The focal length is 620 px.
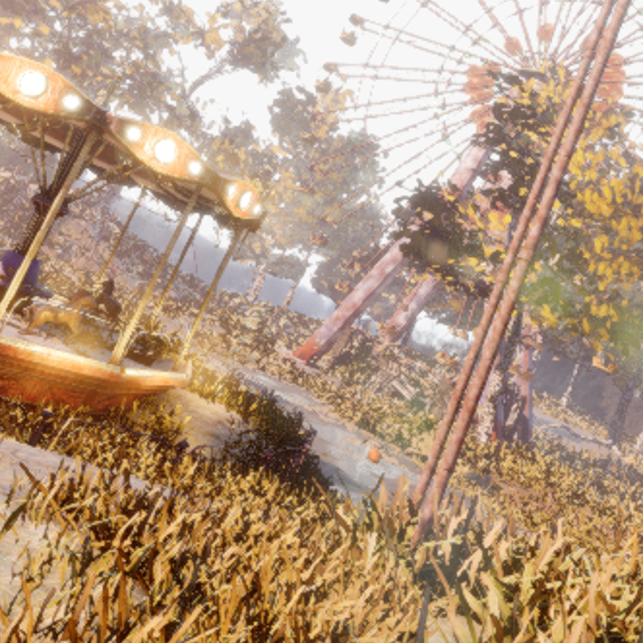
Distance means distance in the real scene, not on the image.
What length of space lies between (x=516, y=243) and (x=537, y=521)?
16.2 m

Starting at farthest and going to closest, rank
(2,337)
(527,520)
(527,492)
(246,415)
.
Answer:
(527,492)
(527,520)
(246,415)
(2,337)

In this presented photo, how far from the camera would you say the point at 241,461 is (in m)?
11.7

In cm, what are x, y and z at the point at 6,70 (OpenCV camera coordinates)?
(-447, -365, 889)

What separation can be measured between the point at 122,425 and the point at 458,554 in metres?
6.28

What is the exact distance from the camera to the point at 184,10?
55711 millimetres

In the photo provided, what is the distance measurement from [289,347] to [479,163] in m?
20.6

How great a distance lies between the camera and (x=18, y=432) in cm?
912

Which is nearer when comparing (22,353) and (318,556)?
(318,556)

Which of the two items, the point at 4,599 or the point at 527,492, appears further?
the point at 527,492

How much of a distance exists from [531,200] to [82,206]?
55.9 meters

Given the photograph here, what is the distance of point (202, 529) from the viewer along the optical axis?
542cm

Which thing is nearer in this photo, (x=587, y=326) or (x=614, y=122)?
(x=587, y=326)

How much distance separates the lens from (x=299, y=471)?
41.4 feet

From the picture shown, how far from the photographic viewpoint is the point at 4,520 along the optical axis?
4.80 m

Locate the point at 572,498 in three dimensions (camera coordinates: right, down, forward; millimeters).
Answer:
(10334, 7027, 25723)

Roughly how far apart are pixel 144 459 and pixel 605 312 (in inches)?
842

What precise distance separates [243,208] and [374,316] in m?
61.1

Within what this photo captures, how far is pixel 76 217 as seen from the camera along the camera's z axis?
55.7 metres

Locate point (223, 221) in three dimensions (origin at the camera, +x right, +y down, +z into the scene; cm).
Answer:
(-235, -256, 1539)

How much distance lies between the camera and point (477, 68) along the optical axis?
159 feet

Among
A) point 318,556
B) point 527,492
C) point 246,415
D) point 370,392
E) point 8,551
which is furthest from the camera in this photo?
point 370,392

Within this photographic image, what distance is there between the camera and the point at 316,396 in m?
33.7
